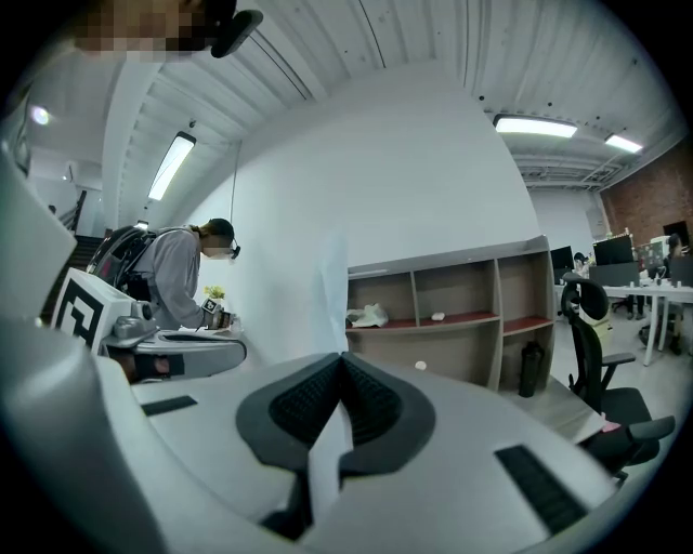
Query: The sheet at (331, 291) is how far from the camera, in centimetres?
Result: About 13.0 cm.
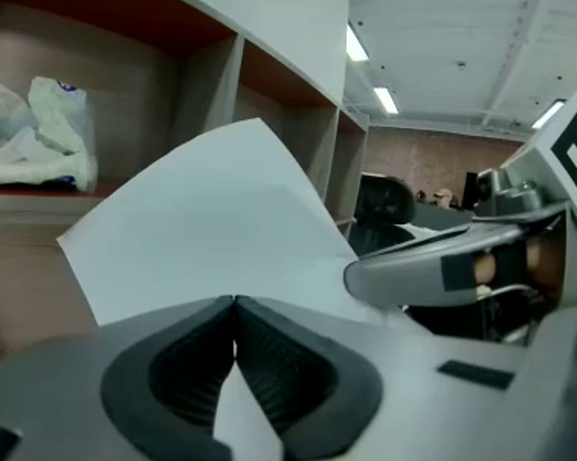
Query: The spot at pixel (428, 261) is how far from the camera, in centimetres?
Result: About 11.3 cm.
